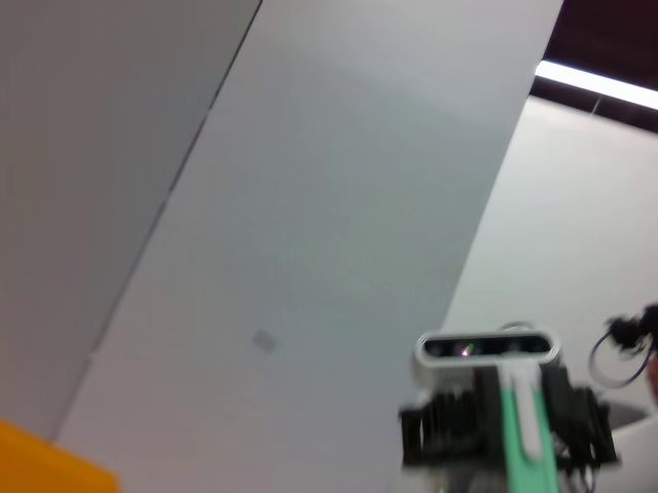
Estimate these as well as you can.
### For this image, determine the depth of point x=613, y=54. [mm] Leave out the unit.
3272

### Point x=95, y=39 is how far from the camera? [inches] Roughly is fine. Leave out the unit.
23

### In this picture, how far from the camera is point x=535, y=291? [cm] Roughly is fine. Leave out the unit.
301

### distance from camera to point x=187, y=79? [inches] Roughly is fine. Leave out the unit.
31

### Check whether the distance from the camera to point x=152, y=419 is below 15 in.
No.

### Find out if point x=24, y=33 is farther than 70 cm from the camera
No.

